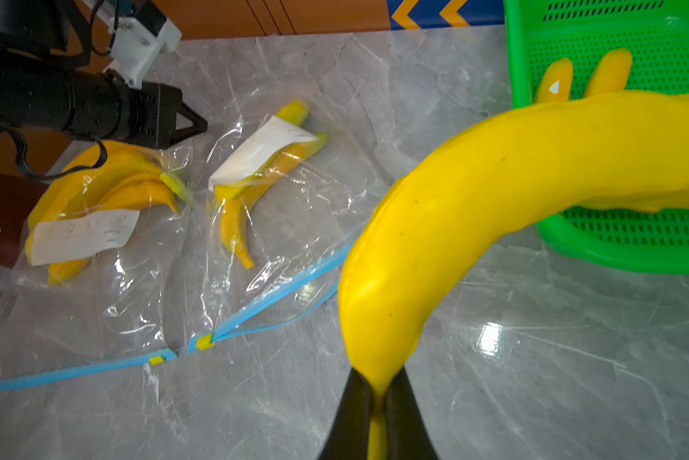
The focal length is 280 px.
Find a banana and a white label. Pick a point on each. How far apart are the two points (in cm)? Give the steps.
Banana: pixel (145, 193), depth ≈ 38.9 cm
White label: pixel (65, 239), depth ≈ 36.1 cm
Offset in the image plane ≈ 9.9 cm
Depth offset = 38.9 − 36.1 = 2.8 cm
Distance = √(offset in the image plane² + depth offset²) = √(9.9² + 2.8²) = 10.3 cm
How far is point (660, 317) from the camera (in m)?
0.23
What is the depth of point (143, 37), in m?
0.30
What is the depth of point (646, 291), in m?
0.24
